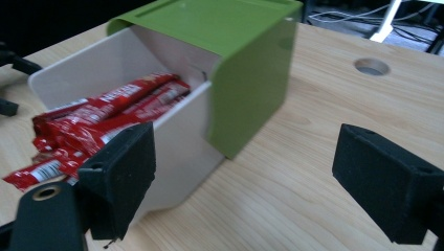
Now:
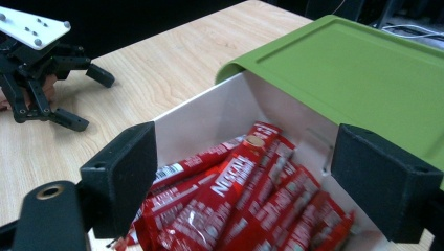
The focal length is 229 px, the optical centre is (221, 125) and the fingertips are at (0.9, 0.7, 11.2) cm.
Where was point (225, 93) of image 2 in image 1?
[119, 45]
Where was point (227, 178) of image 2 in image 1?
[115, 93]
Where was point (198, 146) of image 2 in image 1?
[103, 88]
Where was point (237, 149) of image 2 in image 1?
[129, 82]
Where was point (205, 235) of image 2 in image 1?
[89, 119]
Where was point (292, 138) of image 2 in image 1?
[185, 79]
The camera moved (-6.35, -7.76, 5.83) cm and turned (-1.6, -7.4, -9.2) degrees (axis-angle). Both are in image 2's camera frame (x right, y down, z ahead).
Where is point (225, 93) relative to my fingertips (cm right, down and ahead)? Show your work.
Same point in image 1: (119, 45)
Lens distortion: small
With the camera's turn undone = (119, 45) rotated by (1.6, 7.4, 9.2) degrees = (166, 29)
Disparity in y = 29 − 93 = -64 px
Pixels from centre = 29 − 125 = -96 px
Depth = (focal length × move down − pixels from centre × move ahead) / disparity = (229 × (-7.76) − (-96) × 5.83) / (-64) = (-1777.04 − (-559.68)) / (-64) = -1217.36 / (-64) = 19.0 cm
Right of the camera = (x − centre x) × depth / focal length = (225 − 221) × 19.0 / 229 = 0.3 cm
Down from the camera = (y − centre y) × depth / focal length = (93 − 125) × 19.0 / 229 = -2.7 cm
Offset = (right, down, depth) − fingertips = (0.3, -2.7, 19.0) − (0.9, 0.7, 11.2) = (-0.6, -3.4, 7.8) cm
Would the fingertips close on that exact spot? no
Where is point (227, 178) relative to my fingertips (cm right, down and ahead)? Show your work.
Same point in image 1: (115, 93)
Lens distortion: small
With the camera's turn undone = (115, 93) rotated by (1.6, 7.4, 9.2) degrees = (155, 75)
Disparity in y = 75 − 178 = -103 px
Pixels from centre = 75 − 125 = -50 px
Depth = (focal length × move down − pixels from centre × move ahead) / disparity = (229 × (-7.76) − (-50) × 5.83) / (-103) = (-1777.04 − (-291.5)) / (-103) = -1485.54 / (-103) = 14.4 cm
Right of the camera = (x − centre x) × depth / focal length = (227 − 221) × 14.4 / 229 = 0.4 cm
Down from the camera = (y − centre y) × depth / focal length = (178 − 125) × 14.4 / 229 = 3.3 cm
Offset = (right, down, depth) − fingertips = (0.4, 3.3, 14.4) − (0.9, 0.7, 11.2) = (-0.5, 2.6, 3.2) cm
Would the fingertips close on that exact spot? no
